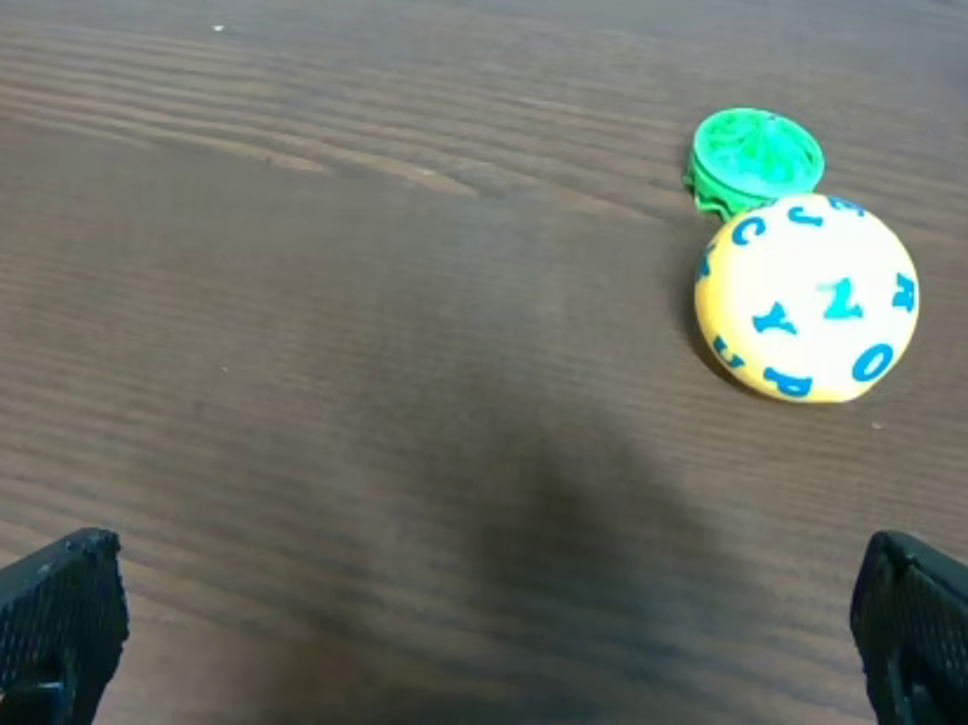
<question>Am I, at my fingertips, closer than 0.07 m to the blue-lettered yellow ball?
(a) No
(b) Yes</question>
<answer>(a)</answer>
